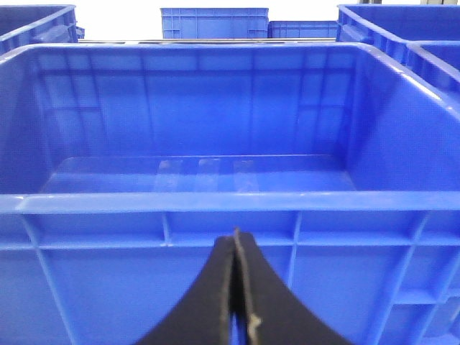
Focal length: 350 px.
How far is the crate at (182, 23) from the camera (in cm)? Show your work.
Actual span ≈ 34.2 cm
Edge pixels: (162, 23), (267, 23)
Span in pixels = 267 − 162 = 105 px
Depth = focal length × actual span ÷ span in pixels = 350 × 34.2 ÷ 105 = 114.0 cm
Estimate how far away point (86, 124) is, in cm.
46.3
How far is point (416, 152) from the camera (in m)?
0.300
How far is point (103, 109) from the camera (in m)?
0.452
